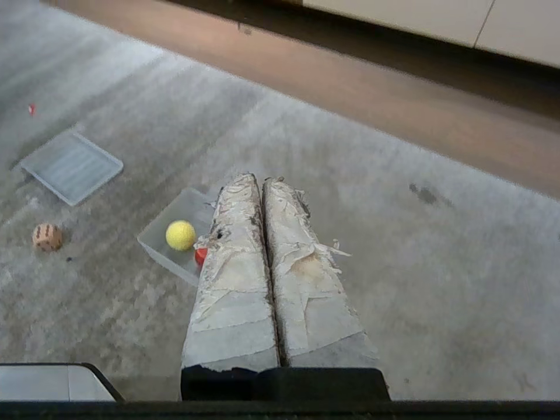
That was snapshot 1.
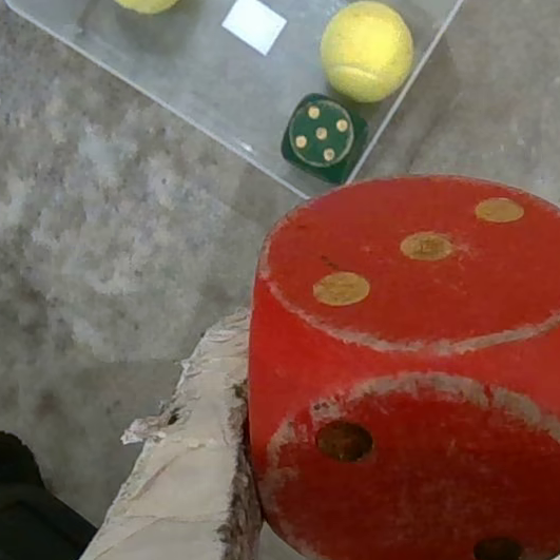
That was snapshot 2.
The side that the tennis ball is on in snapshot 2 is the right.
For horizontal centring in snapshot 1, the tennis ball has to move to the right.
